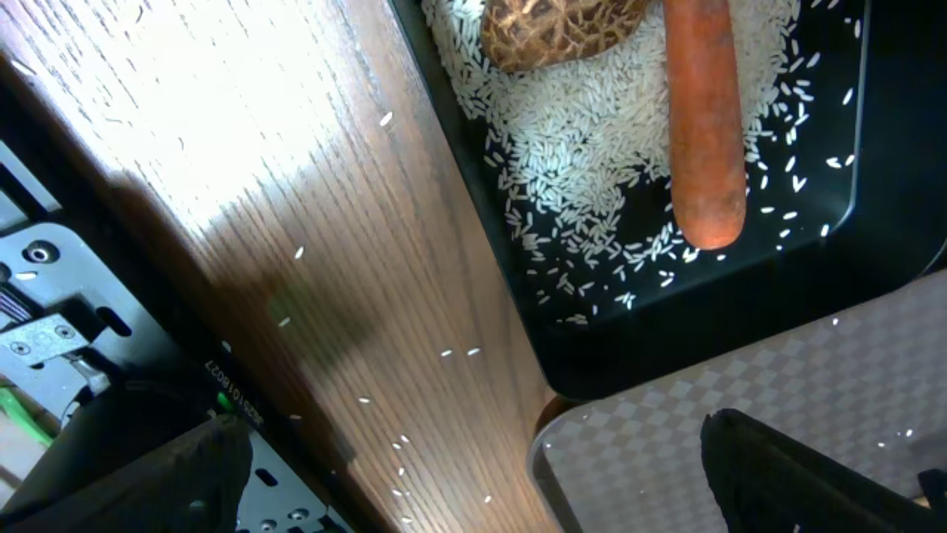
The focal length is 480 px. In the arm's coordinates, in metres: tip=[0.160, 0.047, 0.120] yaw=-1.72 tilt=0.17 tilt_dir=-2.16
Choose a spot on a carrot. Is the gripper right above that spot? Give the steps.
Carrot: pixel (708, 178)
Where the gripper would land: (428, 191)
Gap right in the image ≈ 0.108 m
Gap up in the image ≈ 0.013 m
Image right, in the arm's axes = (cos(yaw), sin(yaw)) = (cos(-1.72), sin(-1.72)) = (-0.149, -0.989)
Image up, in the arm's axes = (-sin(yaw), cos(yaw)) = (0.989, -0.149)
Move = gap right × image right + gap up × image up = 0.108 × (-0.149, -0.989) + 0.013 × (0.989, -0.149) = (-0.003, -0.109) m
New position = tip + move = (0.160, 0.047) + (-0.003, -0.109) = (0.157, -0.062) m
Length of the move = √((-0.003)² + (-0.109)²) = 0.109 m
Lined up (within 0.02 m)? 0.109 ≥ 0.02, so no
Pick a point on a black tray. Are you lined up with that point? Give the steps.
Black tray: pixel (745, 296)
Where the gripper would land: (428, 191)
Gap right in the image ≈ 0.158 m
Gap up in the image ≈ -0.057 m
Image right, in the arm's axes = (cos(yaw), sin(yaw)) = (cos(-1.72), sin(-1.72)) = (-0.149, -0.989)
Image up, in the arm's axes = (-sin(yaw), cos(yaw)) = (0.989, -0.149)
Move = gap right × image right + gap up × image up = 0.158 × (-0.149, -0.989) + (-0.057) × (0.989, -0.149) = (-0.080, -0.148) m
New position = tip + move = (0.160, 0.047) + (-0.080, -0.148) = (0.080, -0.101) m
Length of the move = √((-0.080)² + (-0.148)²) = 0.168 m
Lined up (within 0.02 m)? 0.168 ≥ 0.02, so no
